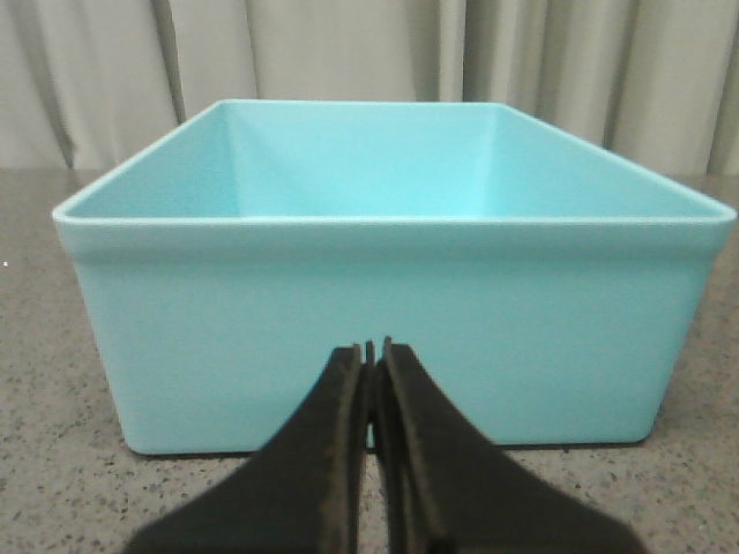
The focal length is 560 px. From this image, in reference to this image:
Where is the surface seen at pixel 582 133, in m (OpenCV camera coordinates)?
(0.256, -0.143, 0.688)

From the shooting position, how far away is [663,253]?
7.86 inches

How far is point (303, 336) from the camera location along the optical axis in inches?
8.15

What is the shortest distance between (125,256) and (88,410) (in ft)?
0.351

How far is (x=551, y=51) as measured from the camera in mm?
694

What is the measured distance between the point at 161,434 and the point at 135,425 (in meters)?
0.010

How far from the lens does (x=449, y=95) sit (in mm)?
666

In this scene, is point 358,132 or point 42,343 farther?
point 358,132

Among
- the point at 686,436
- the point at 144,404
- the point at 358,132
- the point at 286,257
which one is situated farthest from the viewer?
the point at 358,132

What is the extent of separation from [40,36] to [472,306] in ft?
2.108

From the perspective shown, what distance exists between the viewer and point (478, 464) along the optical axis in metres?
0.073

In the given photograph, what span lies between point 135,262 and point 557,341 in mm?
153

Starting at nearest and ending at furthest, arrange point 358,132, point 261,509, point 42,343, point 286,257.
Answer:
point 261,509, point 286,257, point 42,343, point 358,132

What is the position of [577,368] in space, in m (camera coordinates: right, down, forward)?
(0.080, 0.045, 0.220)

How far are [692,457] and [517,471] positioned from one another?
208mm

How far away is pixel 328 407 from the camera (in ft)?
0.300

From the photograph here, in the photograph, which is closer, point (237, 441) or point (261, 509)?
point (261, 509)

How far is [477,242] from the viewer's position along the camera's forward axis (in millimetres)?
194

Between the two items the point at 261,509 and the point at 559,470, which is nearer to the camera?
the point at 261,509

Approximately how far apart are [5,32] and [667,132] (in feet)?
2.503

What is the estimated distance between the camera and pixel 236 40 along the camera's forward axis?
2.043ft

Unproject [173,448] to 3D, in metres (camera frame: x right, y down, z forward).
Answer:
(-0.078, 0.078, 0.227)

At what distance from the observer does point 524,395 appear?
0.225 metres
